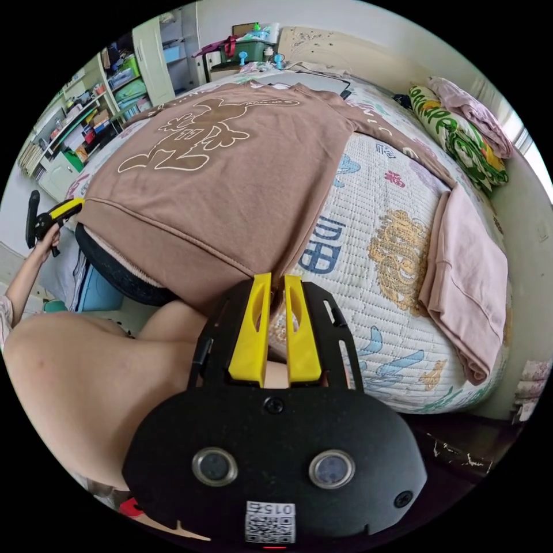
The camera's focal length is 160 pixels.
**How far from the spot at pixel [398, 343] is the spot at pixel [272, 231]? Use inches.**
around 10.8in

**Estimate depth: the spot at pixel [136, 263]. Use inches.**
around 9.0in

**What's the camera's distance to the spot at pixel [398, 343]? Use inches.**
around 8.3in

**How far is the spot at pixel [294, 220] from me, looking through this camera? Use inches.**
around 9.4in

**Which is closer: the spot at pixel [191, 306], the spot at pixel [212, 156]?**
the spot at pixel [191, 306]

